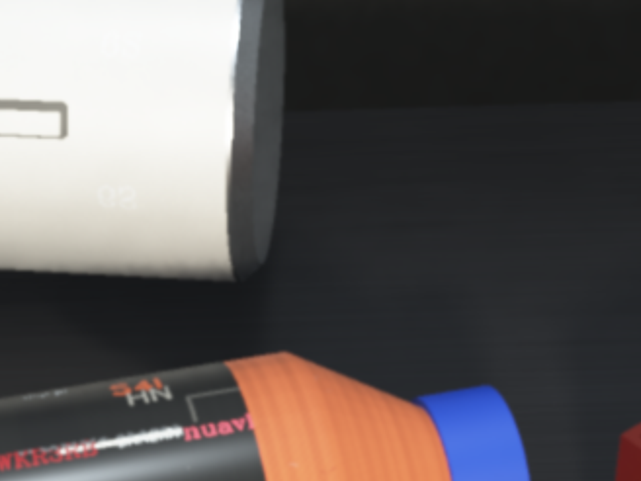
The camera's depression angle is 35 degrees.
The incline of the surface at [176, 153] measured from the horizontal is 74 degrees.
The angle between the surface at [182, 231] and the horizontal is 78 degrees.
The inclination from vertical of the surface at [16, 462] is 77 degrees.
